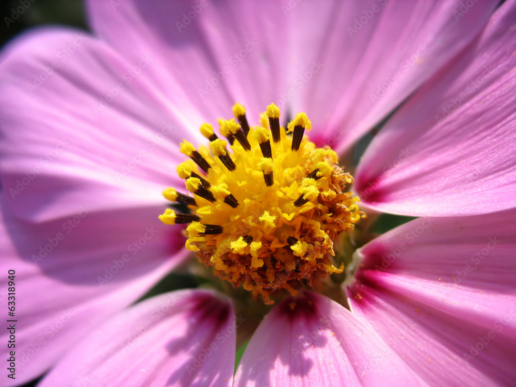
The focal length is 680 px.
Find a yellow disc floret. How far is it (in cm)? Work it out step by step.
Pixel: (263, 203)
Edge pixels: (202, 125), (325, 274)
Apparent span = √((325 − 202)² + (274 − 125)²) = 193 px
Real span ≈ 1.4 cm
Depth = focal length × real span / apparent span = 680 × 1.4 / 193 = 4.9 cm
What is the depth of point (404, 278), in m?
0.047
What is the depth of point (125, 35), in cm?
5.9
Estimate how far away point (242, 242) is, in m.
0.047
